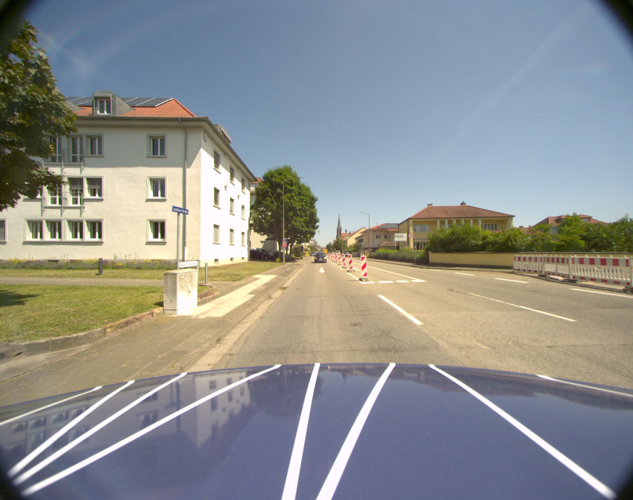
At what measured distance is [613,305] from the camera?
5.91 meters

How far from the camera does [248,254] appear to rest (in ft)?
88.2

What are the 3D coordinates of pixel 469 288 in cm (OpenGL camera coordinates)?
(600, -143, -878)

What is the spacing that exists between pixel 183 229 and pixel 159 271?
3.43 meters

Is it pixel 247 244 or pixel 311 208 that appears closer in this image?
pixel 247 244

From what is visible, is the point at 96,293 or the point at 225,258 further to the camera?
the point at 225,258

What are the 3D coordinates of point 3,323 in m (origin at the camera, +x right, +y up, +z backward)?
(-5.80, -1.31, -4.11)

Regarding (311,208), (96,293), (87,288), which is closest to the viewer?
(96,293)

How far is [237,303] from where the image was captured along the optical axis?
7.01 meters

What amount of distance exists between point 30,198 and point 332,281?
10.4m

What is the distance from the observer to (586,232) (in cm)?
1360

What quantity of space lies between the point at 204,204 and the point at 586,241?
25.5 meters

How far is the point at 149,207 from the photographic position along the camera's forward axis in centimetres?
1564

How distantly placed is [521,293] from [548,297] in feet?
2.24

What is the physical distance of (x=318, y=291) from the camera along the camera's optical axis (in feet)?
29.8

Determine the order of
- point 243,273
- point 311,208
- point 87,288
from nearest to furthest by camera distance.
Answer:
point 87,288 < point 243,273 < point 311,208

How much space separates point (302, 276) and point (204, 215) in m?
8.52

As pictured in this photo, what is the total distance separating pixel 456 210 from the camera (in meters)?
37.2

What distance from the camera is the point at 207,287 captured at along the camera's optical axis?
31.5 feet

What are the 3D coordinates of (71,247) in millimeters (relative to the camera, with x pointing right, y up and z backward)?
(-17319, 327, -15636)

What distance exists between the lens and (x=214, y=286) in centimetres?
979

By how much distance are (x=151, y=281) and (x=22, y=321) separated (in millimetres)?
6903

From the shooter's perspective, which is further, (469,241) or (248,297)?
(469,241)
